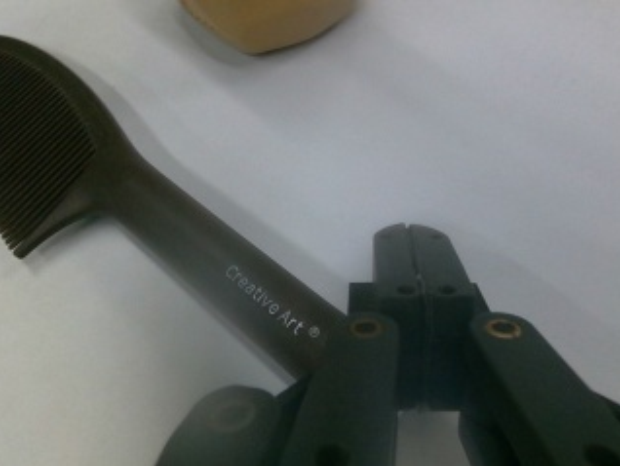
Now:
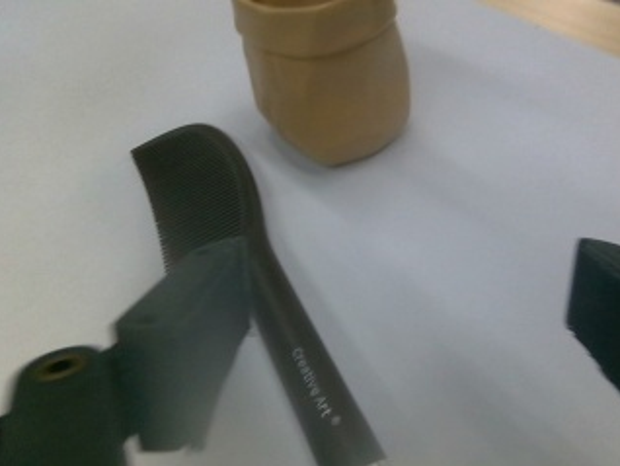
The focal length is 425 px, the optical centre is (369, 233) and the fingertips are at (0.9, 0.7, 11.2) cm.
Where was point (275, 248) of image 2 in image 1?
[157, 166]
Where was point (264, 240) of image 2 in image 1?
[137, 160]
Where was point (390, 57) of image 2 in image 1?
out of view
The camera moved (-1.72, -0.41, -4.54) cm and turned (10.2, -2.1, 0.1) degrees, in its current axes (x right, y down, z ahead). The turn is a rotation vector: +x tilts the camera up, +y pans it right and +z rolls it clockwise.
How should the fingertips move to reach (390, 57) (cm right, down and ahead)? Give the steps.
Match in image 1: out of view, so can't triangulate
Depth by eye ~ 18.7 cm
Right of the camera = (x - centre x) * depth / focal length = (390 - 369) * 18.7 / 425 = 0.9 cm
Down from the camera = (y - centre y) * depth / focal length = (57 - 233) * 18.7 / 425 = -7.7 cm
From the fingertips = (right, down, depth) - fingertips = (0.9, -7.7, 18.7) - (0.9, 0.7, 11.2) = (0.0, -8.4, 7.5) cm
If I closed now, would that point be between the fingertips? no
